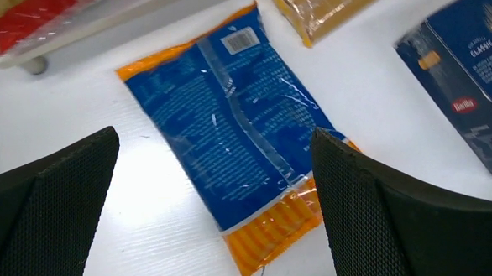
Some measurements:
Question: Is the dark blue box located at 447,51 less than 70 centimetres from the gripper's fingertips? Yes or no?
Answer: Yes

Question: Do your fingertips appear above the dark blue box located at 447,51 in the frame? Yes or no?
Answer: No

